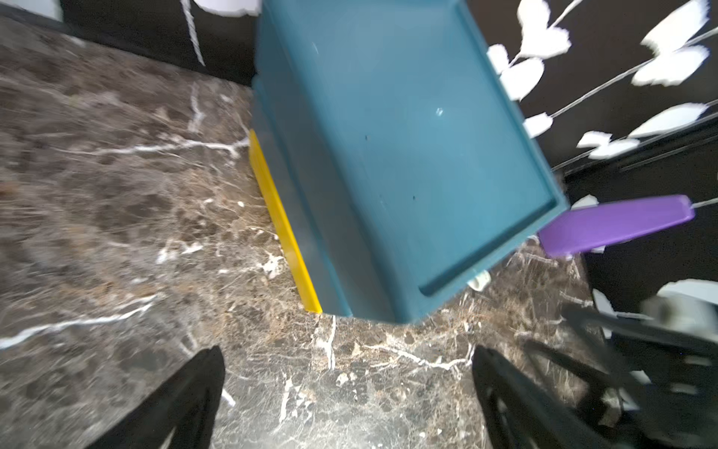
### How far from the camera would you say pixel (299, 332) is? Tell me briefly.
Pixel (299, 332) sits about 312 mm away.

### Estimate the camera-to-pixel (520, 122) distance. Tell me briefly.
Around 211 mm.

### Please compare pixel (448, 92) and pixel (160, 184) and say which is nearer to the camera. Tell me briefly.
pixel (448, 92)

